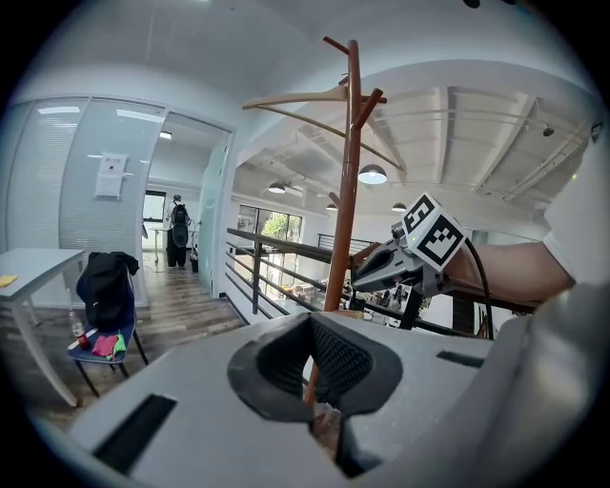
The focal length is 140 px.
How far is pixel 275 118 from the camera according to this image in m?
1.252

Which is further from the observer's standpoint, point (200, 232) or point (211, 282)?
point (200, 232)

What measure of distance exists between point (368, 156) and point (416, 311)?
13.694 ft

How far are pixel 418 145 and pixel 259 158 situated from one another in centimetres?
453.3

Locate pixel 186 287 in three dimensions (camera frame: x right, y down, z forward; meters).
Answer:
(-1.971, 0.747, 1.904)

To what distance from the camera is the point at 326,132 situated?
280.2 centimetres

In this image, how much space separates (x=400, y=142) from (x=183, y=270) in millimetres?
5850

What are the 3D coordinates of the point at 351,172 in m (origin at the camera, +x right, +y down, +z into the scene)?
(0.085, -0.132, 0.254)

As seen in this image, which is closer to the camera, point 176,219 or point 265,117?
point 265,117

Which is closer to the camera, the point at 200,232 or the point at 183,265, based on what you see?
the point at 200,232

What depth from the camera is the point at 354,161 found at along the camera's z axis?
0.831 feet

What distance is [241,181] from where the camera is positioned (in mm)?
4310

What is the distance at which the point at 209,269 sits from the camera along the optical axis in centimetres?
190.3

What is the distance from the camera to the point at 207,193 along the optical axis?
2.091 meters

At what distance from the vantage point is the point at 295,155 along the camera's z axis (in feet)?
12.669

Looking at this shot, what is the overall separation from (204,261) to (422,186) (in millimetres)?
6605

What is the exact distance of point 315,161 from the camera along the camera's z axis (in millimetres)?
4103
